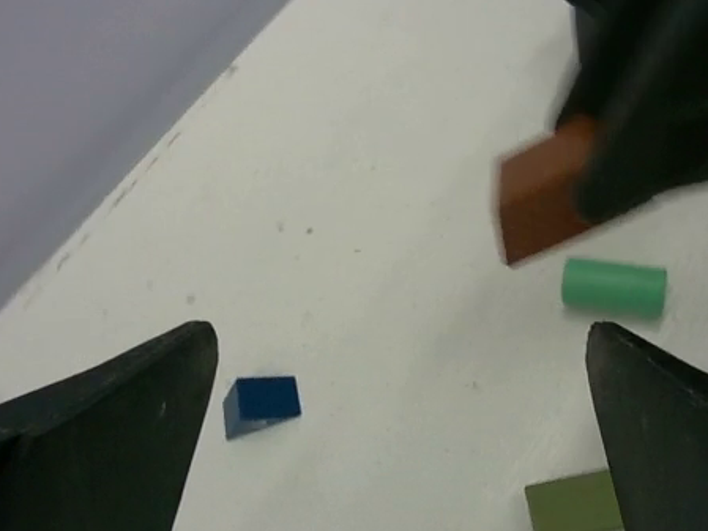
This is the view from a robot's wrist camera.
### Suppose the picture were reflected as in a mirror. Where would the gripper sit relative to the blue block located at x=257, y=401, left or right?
left

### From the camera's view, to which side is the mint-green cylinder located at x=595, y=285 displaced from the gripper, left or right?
right

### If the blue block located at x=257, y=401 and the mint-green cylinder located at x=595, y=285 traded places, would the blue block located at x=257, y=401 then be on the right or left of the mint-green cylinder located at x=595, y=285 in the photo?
right

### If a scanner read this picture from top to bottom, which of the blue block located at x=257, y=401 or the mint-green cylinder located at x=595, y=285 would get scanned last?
the blue block

